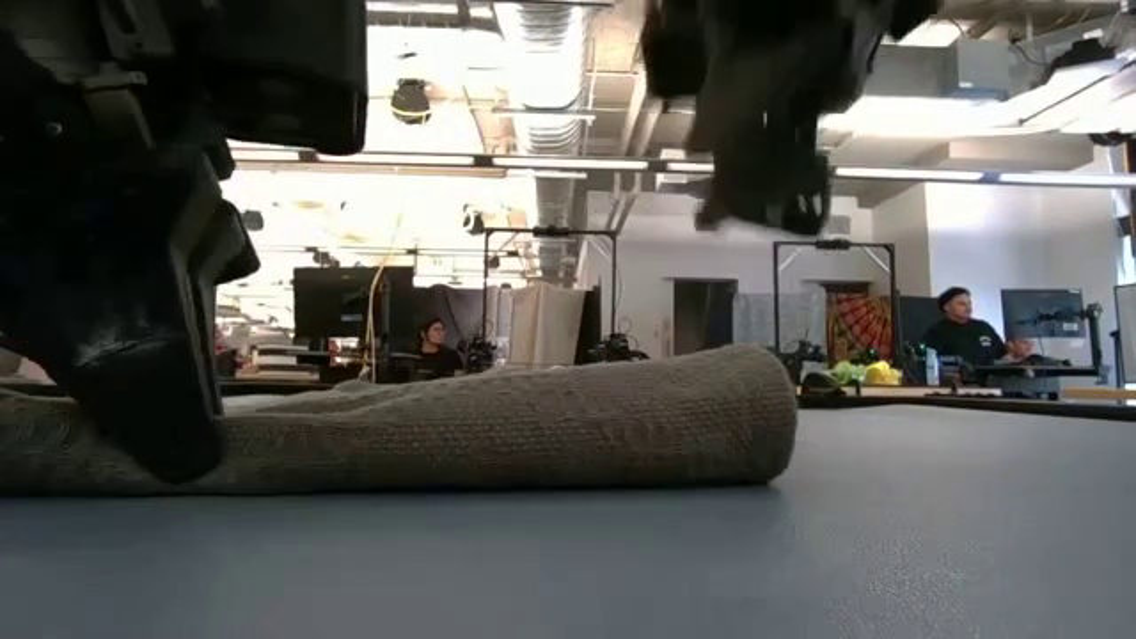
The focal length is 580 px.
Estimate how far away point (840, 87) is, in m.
0.277
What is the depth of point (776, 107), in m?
0.285
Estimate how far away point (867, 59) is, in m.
0.300
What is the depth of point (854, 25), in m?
0.254
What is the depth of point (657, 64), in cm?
31.6
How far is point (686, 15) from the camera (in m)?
0.292
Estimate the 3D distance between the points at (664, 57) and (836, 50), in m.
0.087
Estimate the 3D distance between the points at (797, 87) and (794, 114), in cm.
1.4
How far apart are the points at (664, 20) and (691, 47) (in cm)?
2.0
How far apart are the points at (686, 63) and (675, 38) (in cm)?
1.5
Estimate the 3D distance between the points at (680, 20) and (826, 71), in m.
0.076
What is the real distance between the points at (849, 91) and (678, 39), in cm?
8.9
